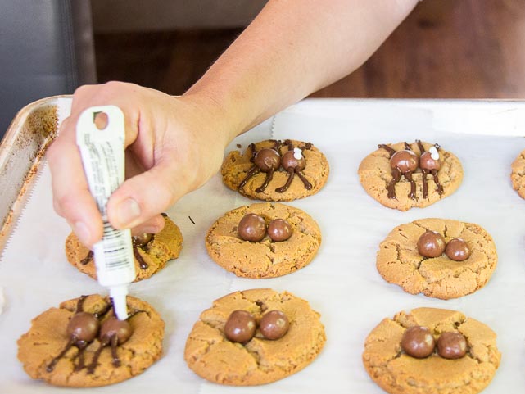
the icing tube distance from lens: 618 mm
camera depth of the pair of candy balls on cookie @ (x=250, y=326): 675 mm
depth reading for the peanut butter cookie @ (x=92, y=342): 663 mm
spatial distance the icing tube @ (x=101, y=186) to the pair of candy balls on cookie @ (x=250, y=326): 124 mm
